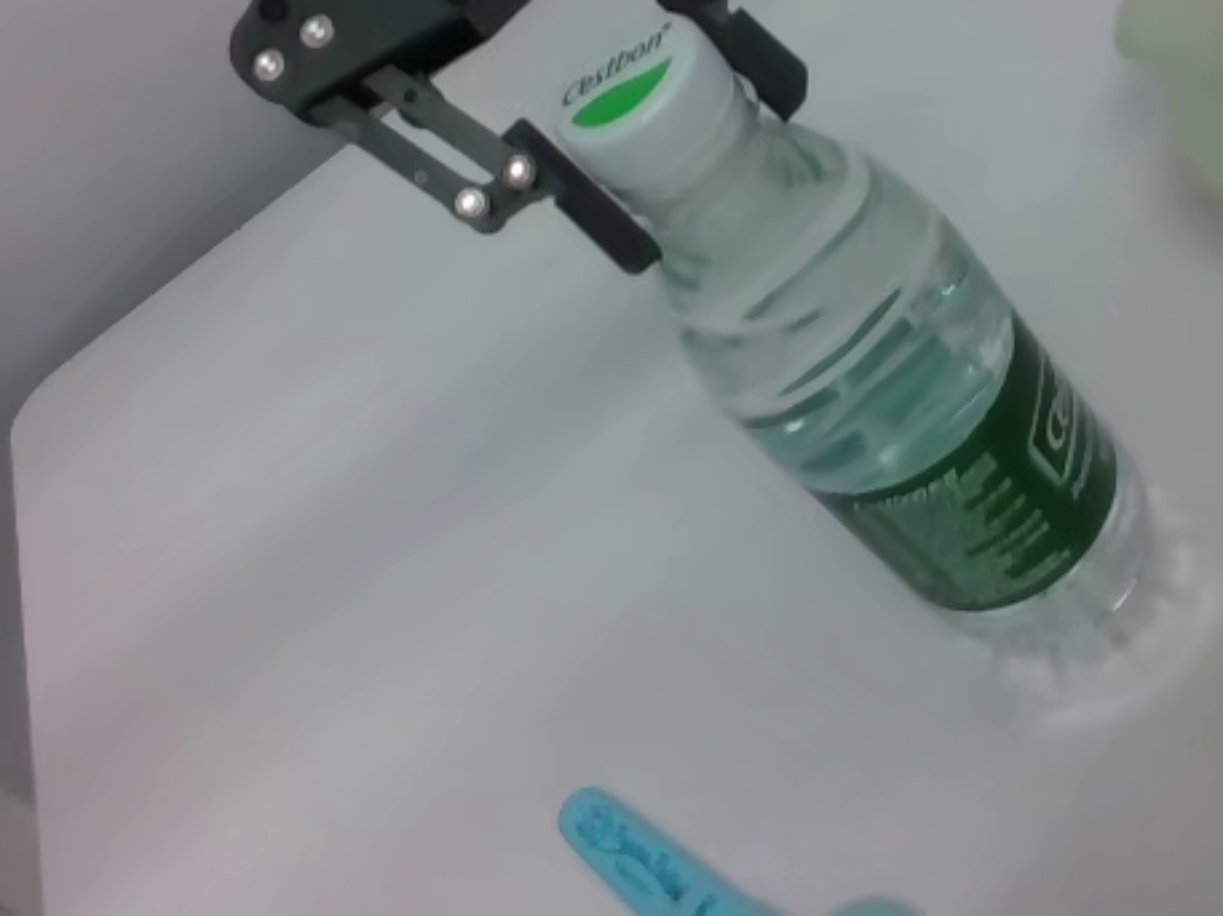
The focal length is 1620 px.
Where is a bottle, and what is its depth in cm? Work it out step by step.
Location: (847, 328)
Endpoints: (762, 446), (965, 243)
Apparent span = sqrt((965 - 762)**2 + (446 - 243)**2) = 287 px
Physical span ~ 5.4 cm
Depth = focal length * physical span / apparent span = 1620 * 5.4 / 287 = 30.5 cm
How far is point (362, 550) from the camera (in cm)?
54.6
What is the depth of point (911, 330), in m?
0.294
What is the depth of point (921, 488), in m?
0.308
